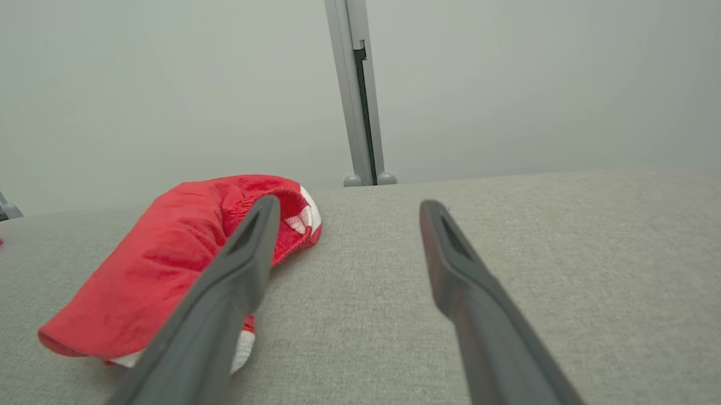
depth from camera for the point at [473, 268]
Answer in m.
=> Approx. 0.081 m
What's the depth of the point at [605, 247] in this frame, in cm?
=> Approx. 27.0 cm
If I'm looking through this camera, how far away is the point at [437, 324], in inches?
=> Approx. 9.0 in
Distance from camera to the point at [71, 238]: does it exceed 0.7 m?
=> No
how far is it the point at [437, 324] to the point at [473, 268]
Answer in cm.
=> Approx. 16.1 cm
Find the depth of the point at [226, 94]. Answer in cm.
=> Approx. 67.7 cm
